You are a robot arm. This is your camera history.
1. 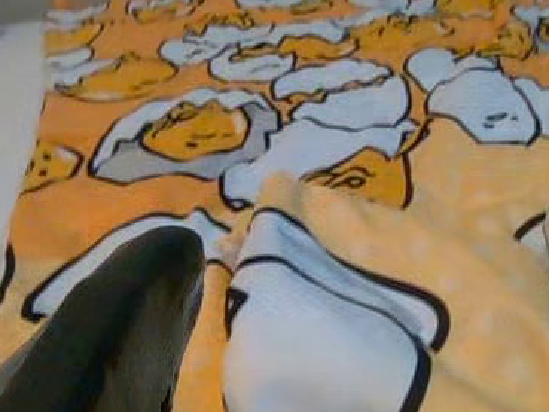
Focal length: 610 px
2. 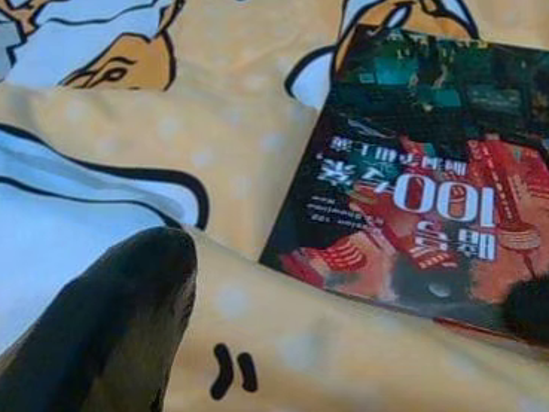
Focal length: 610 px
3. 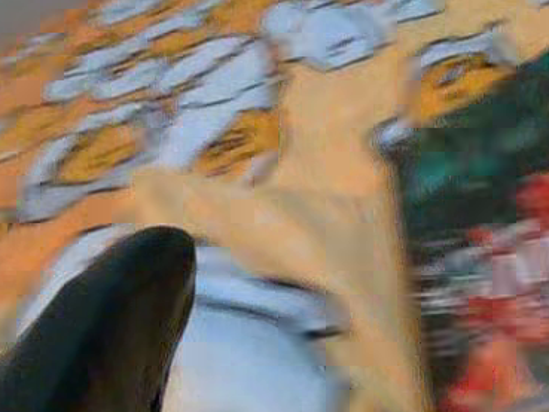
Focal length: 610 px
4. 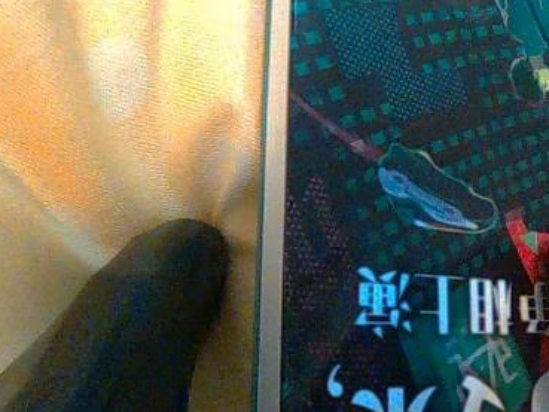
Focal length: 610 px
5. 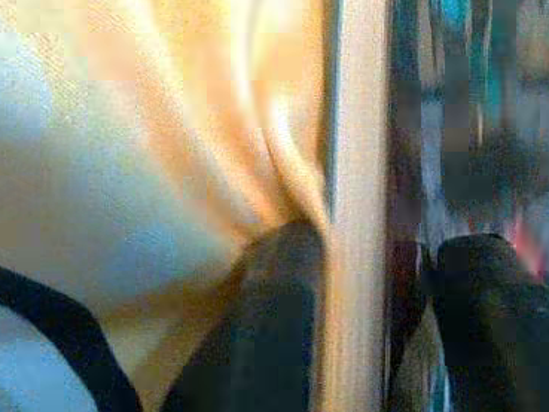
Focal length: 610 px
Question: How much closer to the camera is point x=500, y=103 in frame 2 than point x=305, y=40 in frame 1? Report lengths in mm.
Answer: 503

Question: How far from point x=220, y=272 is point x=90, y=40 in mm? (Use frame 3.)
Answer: 770

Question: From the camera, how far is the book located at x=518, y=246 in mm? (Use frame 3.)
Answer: 274

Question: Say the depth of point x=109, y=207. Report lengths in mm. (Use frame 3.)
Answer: 530

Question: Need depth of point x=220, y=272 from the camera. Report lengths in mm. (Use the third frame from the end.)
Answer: 313

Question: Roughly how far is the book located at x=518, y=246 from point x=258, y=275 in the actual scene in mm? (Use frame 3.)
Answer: 130

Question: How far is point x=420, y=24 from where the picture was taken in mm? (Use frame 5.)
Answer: 112

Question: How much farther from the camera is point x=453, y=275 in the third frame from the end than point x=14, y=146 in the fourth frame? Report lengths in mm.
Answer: 196

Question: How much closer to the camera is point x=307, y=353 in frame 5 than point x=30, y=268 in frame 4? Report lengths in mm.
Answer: 22

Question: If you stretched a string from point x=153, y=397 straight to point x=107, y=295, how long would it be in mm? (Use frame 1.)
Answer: 17

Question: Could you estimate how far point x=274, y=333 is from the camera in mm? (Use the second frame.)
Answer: 188

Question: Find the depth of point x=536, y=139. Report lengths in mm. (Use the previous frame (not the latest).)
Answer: 112

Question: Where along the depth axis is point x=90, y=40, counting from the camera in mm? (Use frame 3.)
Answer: 974

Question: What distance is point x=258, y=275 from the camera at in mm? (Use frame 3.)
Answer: 313

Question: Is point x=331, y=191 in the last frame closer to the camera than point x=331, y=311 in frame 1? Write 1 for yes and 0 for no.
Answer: 1

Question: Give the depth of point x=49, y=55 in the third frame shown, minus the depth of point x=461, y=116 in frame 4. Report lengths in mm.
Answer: 887

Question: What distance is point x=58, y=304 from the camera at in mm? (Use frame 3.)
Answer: 78

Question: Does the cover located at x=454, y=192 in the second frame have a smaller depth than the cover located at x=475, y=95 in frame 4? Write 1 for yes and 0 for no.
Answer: 0

